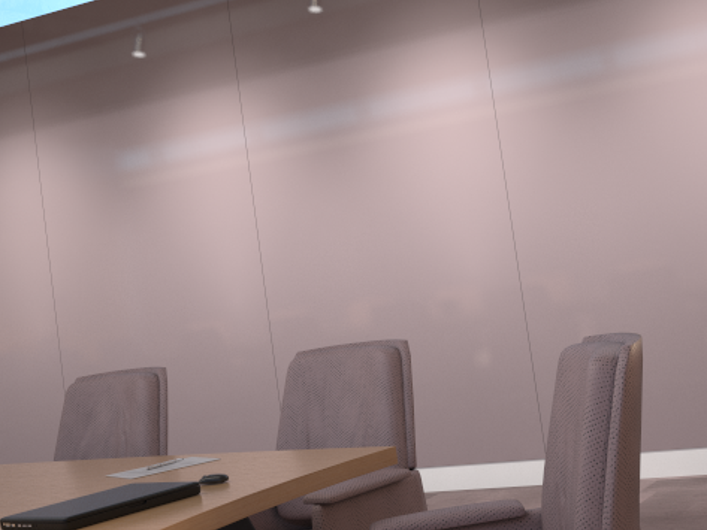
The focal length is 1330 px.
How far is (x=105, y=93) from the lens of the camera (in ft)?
26.3

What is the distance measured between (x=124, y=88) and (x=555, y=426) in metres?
5.66

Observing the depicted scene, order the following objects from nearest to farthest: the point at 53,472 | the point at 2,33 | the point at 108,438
1. the point at 53,472
2. the point at 108,438
3. the point at 2,33

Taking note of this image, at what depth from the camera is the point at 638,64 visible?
6286 mm

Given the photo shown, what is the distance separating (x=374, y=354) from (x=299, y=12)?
3.83 m

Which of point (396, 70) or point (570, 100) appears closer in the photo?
point (570, 100)

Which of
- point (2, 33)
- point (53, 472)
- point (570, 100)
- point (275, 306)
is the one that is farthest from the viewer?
point (2, 33)

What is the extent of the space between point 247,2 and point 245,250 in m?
1.40

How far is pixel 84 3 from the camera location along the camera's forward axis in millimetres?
8078

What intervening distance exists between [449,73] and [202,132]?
1.62 metres

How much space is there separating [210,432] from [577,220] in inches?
101

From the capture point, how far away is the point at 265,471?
299 centimetres

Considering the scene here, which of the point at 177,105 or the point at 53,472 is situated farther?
the point at 177,105

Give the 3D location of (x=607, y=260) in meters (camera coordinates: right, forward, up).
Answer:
(1.24, 6.44, 0.02)

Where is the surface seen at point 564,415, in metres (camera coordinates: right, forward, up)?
(0.43, 2.72, -0.31)

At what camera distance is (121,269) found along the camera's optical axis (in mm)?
8033

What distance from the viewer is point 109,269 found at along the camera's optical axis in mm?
8083

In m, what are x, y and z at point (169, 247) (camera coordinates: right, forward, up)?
(-1.06, 7.84, 0.11)

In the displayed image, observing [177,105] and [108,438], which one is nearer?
[108,438]

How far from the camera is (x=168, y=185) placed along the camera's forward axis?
7.82 metres

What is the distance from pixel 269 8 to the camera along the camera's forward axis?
24.2ft

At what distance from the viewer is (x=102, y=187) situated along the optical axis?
8.08 m

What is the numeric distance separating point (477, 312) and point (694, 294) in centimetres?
116
